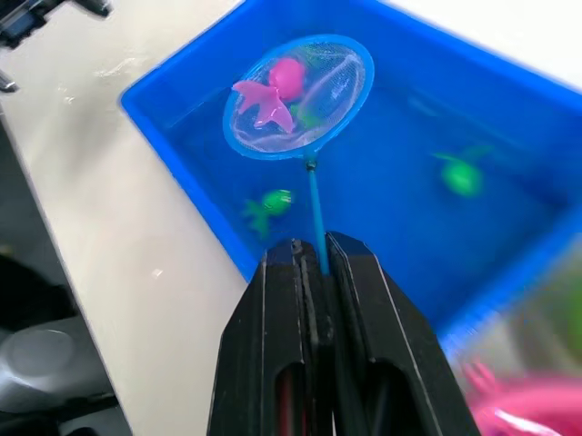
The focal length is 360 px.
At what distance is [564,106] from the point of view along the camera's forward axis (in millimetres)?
183

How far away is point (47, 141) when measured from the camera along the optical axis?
0.419 m

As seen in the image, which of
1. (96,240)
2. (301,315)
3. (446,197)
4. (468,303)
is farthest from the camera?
(96,240)

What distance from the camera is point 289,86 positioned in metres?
0.178

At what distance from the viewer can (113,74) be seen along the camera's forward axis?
0.437 metres

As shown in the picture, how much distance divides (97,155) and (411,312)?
406 millimetres

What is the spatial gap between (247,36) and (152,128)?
120mm

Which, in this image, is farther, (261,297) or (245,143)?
(245,143)

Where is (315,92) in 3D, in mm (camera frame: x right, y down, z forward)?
(12, -61, 175)

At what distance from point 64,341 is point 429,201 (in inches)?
16.34

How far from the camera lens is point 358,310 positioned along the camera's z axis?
62mm

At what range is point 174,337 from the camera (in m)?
0.268

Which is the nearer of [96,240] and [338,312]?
[338,312]

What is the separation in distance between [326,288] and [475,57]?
20.2 centimetres

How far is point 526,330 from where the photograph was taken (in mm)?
194

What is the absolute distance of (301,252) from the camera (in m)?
0.078

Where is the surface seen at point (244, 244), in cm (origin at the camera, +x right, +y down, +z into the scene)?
(-2.6, 1.6, 19.6)

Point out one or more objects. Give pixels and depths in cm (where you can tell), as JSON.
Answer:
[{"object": "pink fish", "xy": [265, 97], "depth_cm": 18.2}, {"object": "small net", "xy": [300, 95]}]
